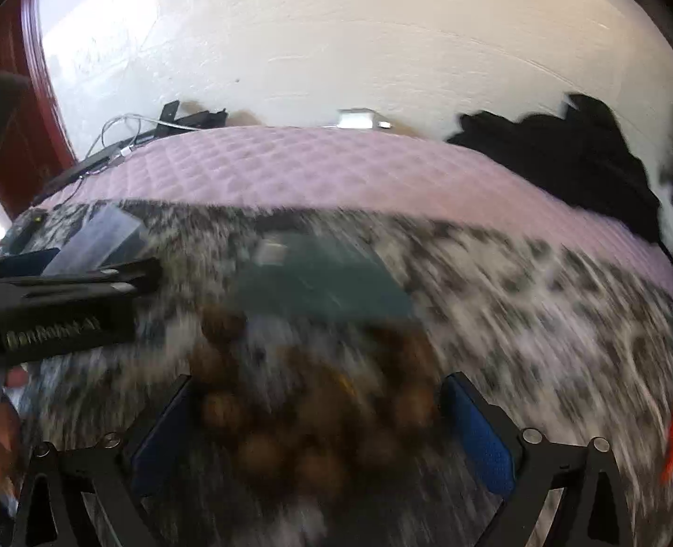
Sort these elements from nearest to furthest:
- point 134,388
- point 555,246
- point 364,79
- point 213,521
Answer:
point 213,521 < point 134,388 < point 555,246 < point 364,79

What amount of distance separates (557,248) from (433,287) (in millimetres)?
109

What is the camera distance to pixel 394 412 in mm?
88

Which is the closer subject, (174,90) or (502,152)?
(502,152)

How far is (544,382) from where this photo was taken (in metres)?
0.094

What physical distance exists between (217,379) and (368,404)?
0.054 meters

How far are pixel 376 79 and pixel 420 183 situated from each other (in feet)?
0.670

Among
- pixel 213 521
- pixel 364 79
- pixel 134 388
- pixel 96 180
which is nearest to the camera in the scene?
pixel 213 521

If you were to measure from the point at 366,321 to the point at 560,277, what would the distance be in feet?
0.408

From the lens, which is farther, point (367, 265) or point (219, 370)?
point (367, 265)

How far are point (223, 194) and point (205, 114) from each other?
0.846 feet

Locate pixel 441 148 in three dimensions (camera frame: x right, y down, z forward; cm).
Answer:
(9.5, -11.3, 23.2)

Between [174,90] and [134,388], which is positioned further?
[174,90]

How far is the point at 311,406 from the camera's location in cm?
8.9

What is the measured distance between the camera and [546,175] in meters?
0.206

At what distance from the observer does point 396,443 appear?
8.2 cm

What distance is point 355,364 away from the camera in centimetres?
10.0

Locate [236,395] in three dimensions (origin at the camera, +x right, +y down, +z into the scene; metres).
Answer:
(-0.035, 0.043, 0.090)

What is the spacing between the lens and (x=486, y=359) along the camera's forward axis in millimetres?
102

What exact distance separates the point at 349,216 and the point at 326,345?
0.078 meters

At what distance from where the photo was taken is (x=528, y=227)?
160 millimetres

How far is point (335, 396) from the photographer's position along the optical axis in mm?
91

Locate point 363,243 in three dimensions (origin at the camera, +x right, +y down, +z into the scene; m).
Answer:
(0.013, -0.015, 0.141)
